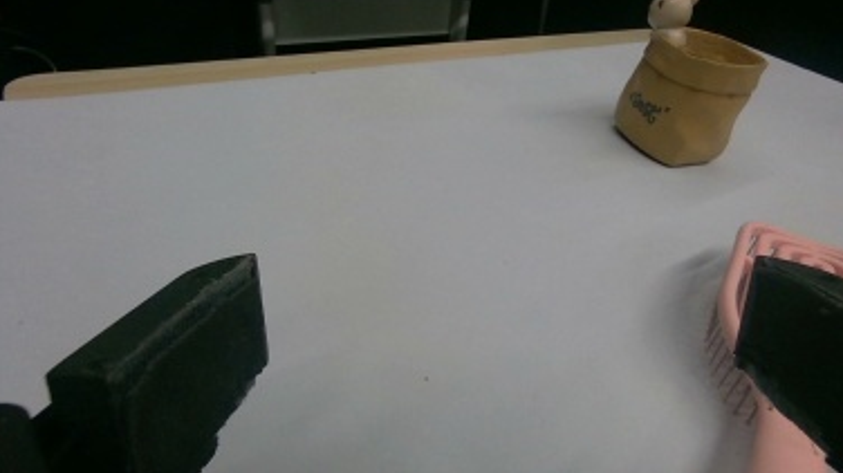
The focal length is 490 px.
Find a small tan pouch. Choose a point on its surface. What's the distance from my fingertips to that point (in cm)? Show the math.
Where the fingertips would meet: pixel (498, 272), depth ≈ 11.4 cm
Small tan pouch: pixel (693, 81), depth ≈ 31.6 cm
Ahead = object depth - fingertip depth = 31.6 - 11.4 = 20.2 cm
Right of the fingertips ≈ 14.5 cm
Down from the fingertips ≈ -11.1 cm
Distance = √(ahead² + right² + down²) = √(20.2² + 14.5² + (-11.1)²) = 27.2 cm
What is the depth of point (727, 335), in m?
0.191
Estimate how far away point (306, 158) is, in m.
0.298
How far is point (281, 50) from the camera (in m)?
1.661
